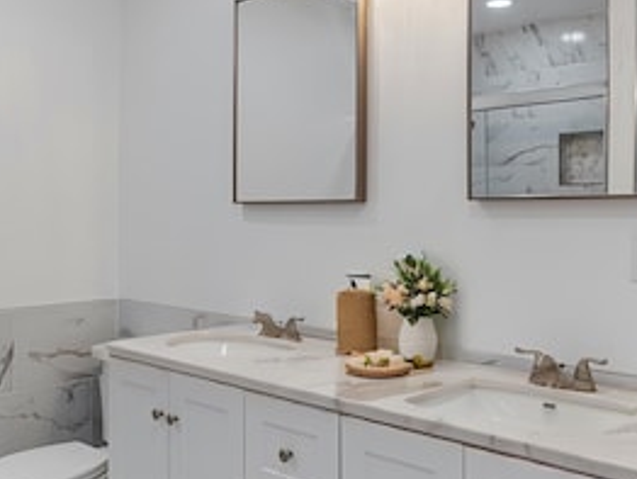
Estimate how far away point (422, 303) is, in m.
2.000
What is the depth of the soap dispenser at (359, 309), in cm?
214.8
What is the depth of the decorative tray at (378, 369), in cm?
186.3
